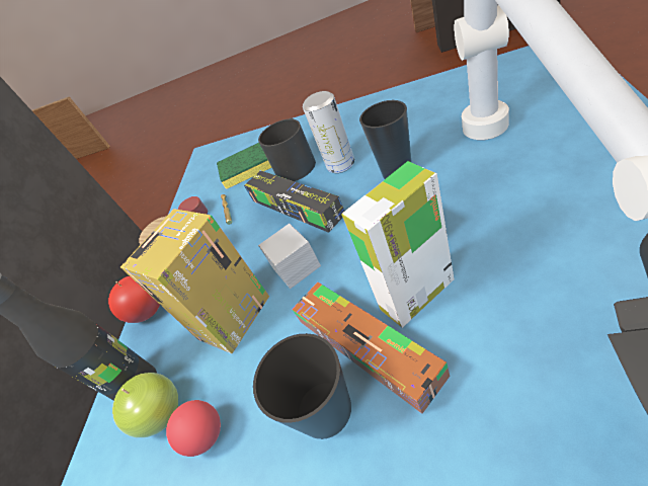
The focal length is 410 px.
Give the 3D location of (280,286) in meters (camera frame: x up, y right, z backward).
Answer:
(-0.062, -0.062, -0.590)

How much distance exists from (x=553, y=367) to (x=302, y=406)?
261mm

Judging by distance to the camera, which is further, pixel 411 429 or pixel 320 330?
pixel 320 330

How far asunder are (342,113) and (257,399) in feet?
2.120

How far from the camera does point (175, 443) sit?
42.5 cm

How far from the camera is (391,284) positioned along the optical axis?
1.397 feet

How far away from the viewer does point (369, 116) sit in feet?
2.066

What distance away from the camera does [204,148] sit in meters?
0.964

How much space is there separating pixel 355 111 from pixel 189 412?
65.1 cm

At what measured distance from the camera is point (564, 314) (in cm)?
43.2

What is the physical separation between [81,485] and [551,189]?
69.2 cm

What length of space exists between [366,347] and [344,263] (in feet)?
0.529

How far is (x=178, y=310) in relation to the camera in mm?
486

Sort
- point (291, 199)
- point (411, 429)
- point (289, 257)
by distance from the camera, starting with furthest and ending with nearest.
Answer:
point (291, 199) → point (289, 257) → point (411, 429)

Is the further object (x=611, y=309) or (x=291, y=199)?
(x=291, y=199)

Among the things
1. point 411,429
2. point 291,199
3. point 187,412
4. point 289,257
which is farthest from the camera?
point 291,199

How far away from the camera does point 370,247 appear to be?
0.388 m

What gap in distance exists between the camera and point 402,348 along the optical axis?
1.403 ft

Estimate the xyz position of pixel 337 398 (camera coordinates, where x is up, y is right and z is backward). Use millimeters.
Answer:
(-143, 13, -377)

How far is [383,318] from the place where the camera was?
0.499m

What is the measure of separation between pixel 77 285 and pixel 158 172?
1919mm

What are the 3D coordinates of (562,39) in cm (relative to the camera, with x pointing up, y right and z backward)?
(19.4, 22.8, -39.1)

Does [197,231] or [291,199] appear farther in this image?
[291,199]
